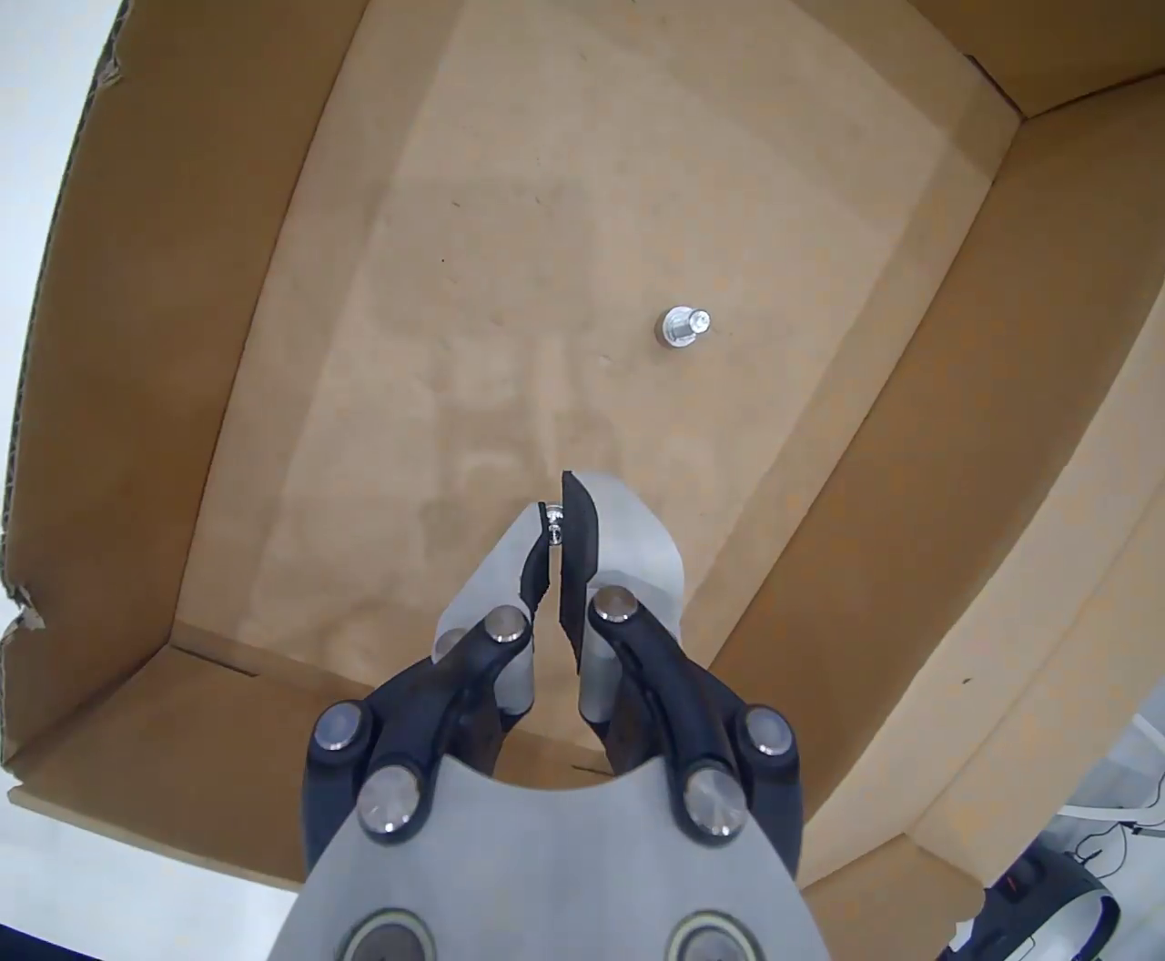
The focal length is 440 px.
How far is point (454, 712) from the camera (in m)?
0.07
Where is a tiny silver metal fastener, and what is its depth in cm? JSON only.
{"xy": [552, 520], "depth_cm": 12.1}
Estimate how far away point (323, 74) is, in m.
0.11
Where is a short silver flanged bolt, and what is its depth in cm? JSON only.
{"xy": [682, 326], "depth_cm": 14.3}
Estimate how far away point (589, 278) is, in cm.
14.2
